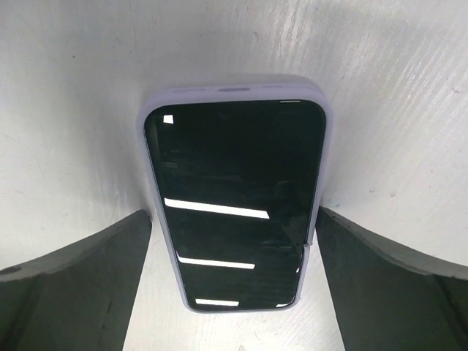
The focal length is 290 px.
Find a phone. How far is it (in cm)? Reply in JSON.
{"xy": [236, 153], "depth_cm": 11.5}
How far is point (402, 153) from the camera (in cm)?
12.9
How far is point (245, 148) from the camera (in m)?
0.11
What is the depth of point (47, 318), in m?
0.07
